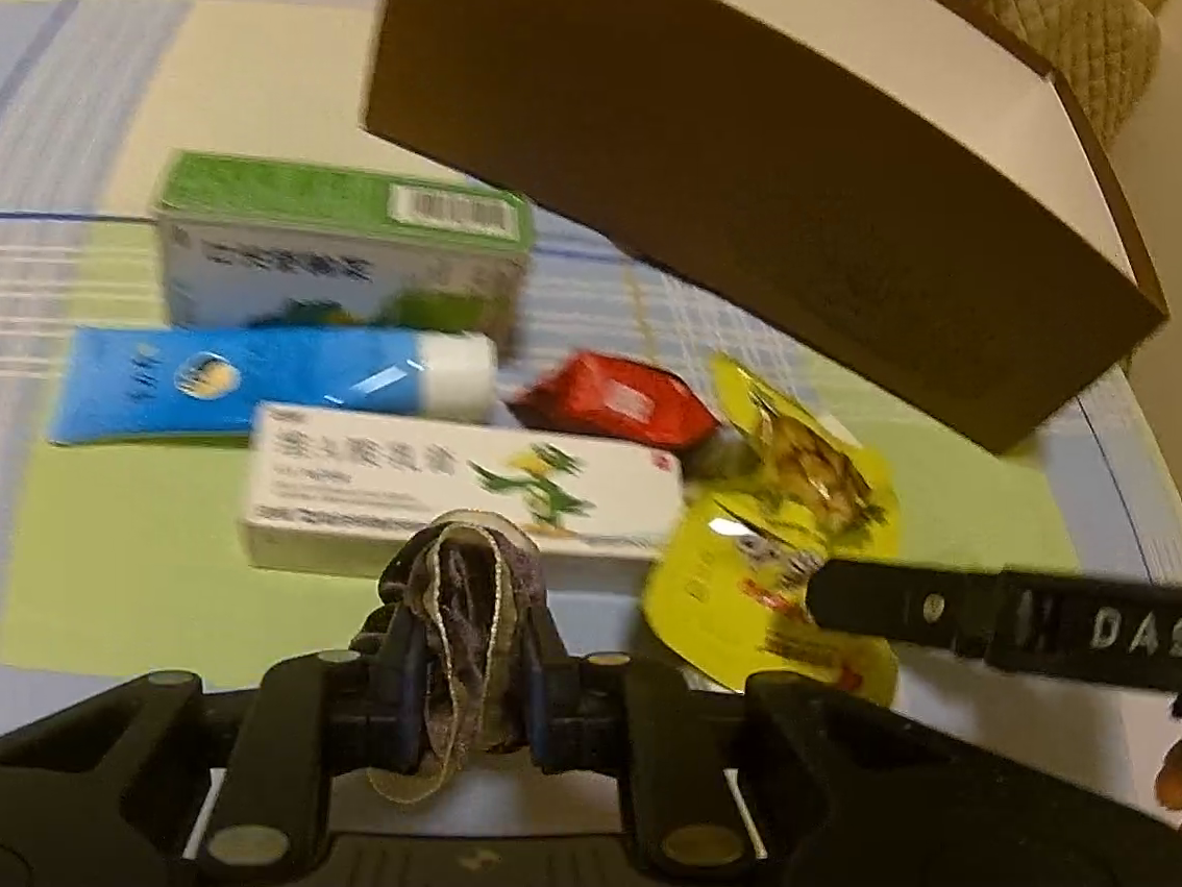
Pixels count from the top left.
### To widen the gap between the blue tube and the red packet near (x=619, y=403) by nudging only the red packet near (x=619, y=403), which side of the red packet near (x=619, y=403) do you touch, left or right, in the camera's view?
left

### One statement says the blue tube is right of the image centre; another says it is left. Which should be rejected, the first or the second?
the first

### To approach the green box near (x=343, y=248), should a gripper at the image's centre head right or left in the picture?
left

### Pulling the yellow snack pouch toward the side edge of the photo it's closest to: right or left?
right

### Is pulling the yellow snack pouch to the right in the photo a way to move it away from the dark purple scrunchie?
yes

